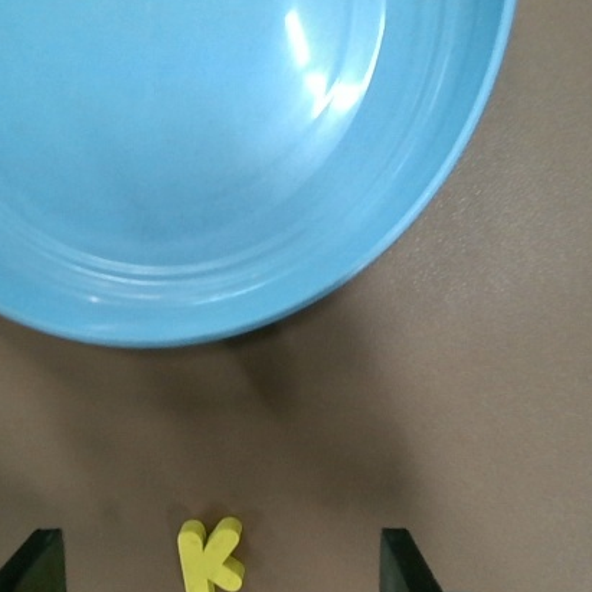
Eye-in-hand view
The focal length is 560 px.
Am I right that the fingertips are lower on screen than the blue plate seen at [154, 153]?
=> Yes
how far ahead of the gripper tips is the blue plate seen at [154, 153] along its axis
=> About 1.8 cm
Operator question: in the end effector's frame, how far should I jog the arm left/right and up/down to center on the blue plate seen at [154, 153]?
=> Left by 2.2 cm, then up by 11.6 cm
